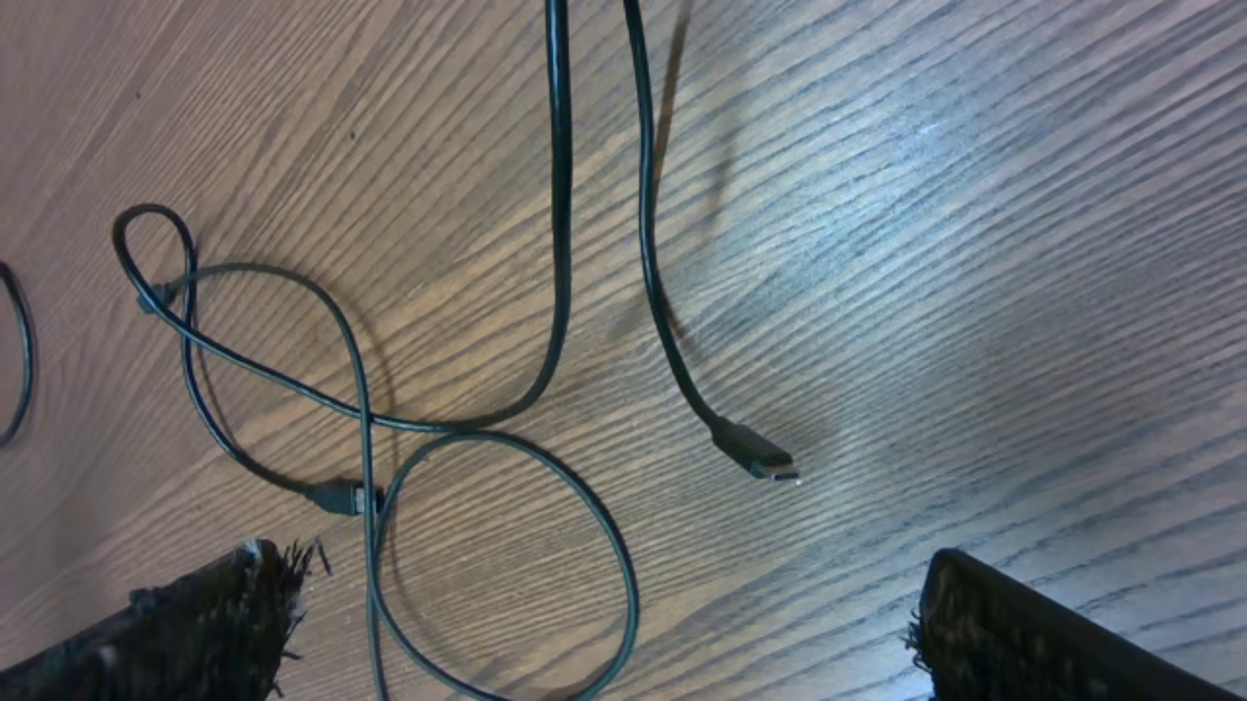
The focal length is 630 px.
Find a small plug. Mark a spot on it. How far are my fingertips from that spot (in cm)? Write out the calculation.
Where the fingertips would meet: pixel (616, 580), depth ≈ 9.5 cm
Small plug: pixel (760, 456), depth ≈ 22.2 cm
Forward = object depth - fingertip depth = 22.2 - 9.5 = 12.7 cm
Right of the fingertips ≈ 5.0 cm
Down from the fingertips ≈ 0.3 cm
Straight-line distance = √(forward² + right² + down²) = √(12.7² + 5.0² + 0.3²) = 13.7 cm
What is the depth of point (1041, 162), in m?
0.179
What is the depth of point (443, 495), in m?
0.290
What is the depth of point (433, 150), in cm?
27.3
